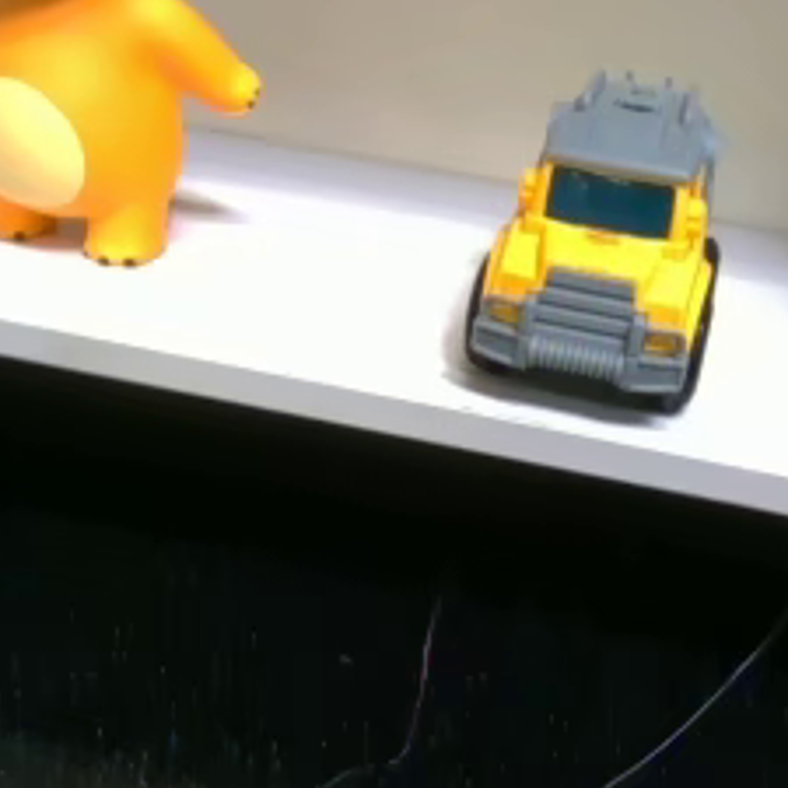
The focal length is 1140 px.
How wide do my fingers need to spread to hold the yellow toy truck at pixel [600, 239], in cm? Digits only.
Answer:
5.3
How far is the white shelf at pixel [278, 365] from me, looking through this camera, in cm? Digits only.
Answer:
30.5
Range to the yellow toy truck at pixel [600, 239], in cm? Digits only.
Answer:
28.5
